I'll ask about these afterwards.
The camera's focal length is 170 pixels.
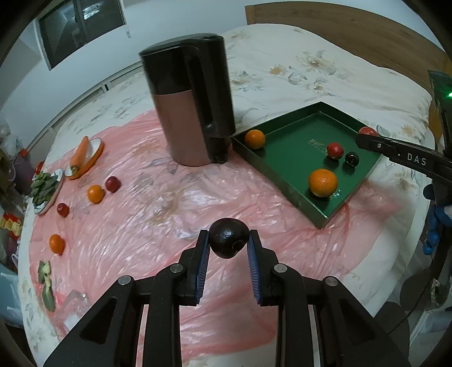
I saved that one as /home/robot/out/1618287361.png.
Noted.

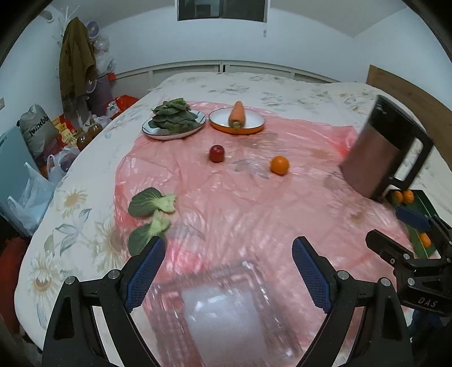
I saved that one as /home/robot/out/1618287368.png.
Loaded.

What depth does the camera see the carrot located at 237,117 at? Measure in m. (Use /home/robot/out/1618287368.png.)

0.435 m.

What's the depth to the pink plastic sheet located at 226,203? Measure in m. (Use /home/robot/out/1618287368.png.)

0.284 m.

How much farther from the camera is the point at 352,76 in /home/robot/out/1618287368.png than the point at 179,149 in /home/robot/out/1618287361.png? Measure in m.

1.103 m.

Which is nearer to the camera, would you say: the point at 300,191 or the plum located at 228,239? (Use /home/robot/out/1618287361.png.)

The plum located at 228,239.

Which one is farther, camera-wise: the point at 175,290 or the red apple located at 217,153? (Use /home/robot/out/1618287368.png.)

The red apple located at 217,153.

